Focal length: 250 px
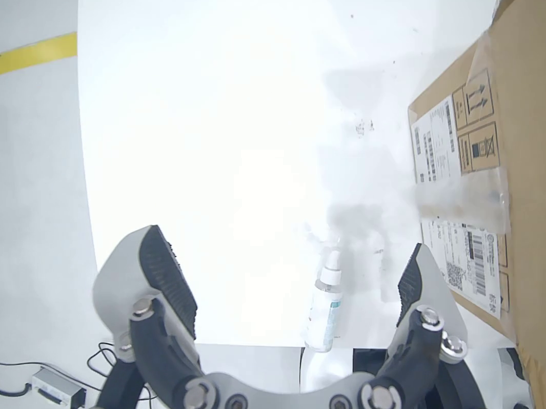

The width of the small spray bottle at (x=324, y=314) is 3.8 centimeters.
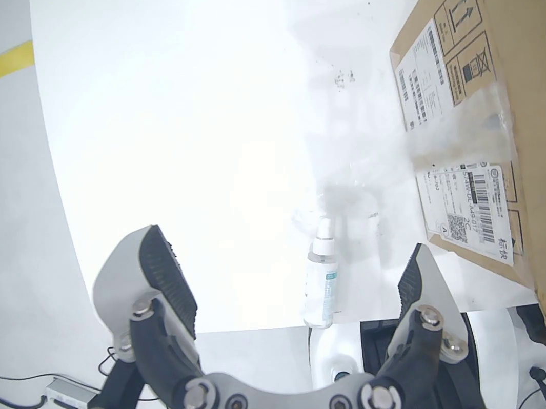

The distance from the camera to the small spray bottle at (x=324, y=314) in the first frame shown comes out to 32.0 centimeters.
